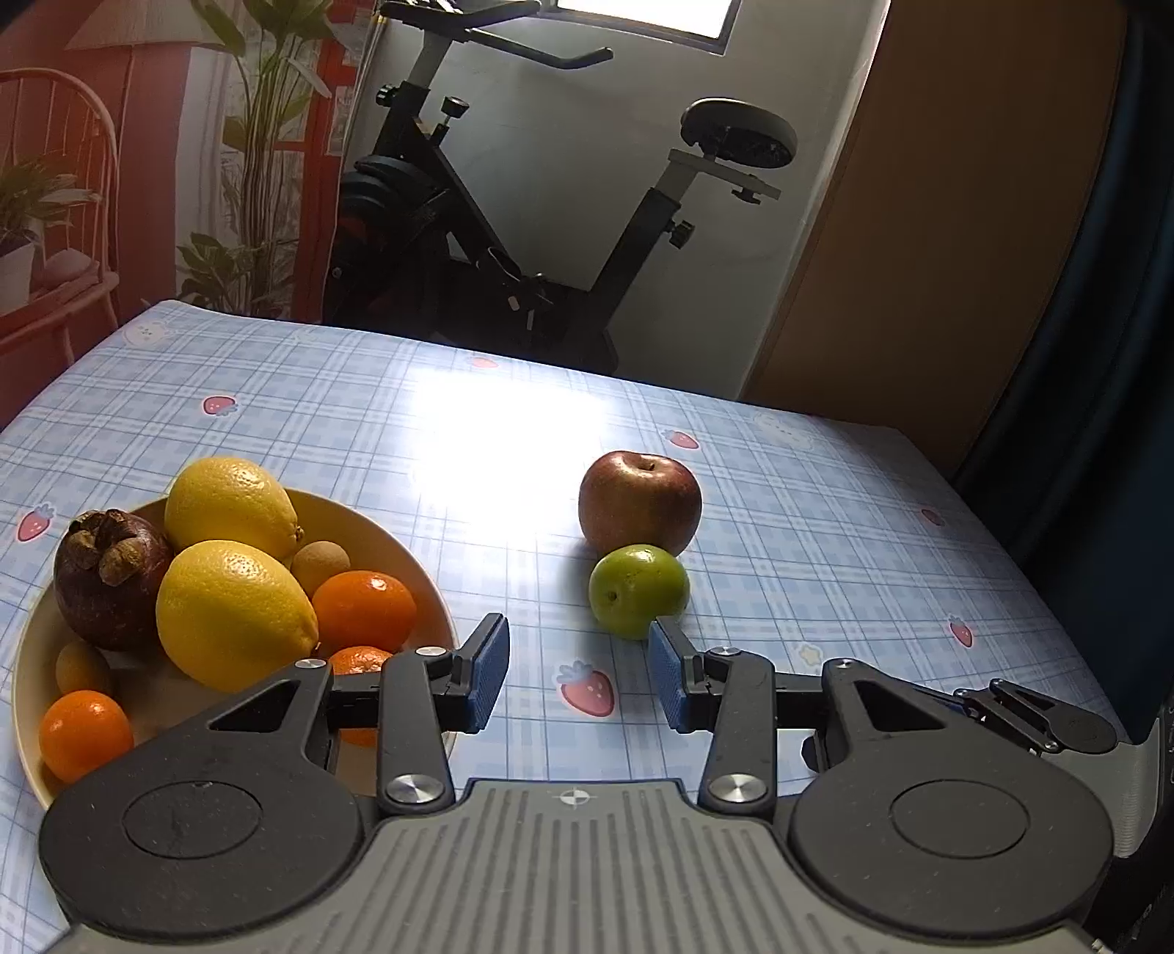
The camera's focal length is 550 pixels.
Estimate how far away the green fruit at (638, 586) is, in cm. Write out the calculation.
Real span ~ 4.7 cm
Opposite edges: (594, 617), (677, 560)
Span in pixels = sqrt((677 - 594)**2 + (617 - 560)**2) = 101 px
Depth = focal length * real span / span in pixels = 550 * 4.7 / 101 = 25.6 cm
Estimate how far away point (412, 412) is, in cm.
36.9
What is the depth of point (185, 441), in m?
0.283
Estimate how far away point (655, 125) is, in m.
1.001
